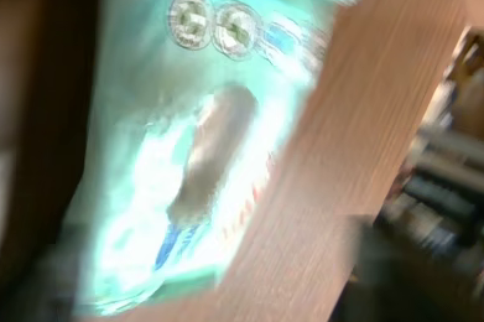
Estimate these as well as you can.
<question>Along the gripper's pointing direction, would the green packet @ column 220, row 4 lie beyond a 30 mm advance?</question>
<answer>Yes.</answer>
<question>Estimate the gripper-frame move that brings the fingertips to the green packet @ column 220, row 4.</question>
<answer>Right by 3 mm / up by 51 mm / forward by 41 mm.</answer>
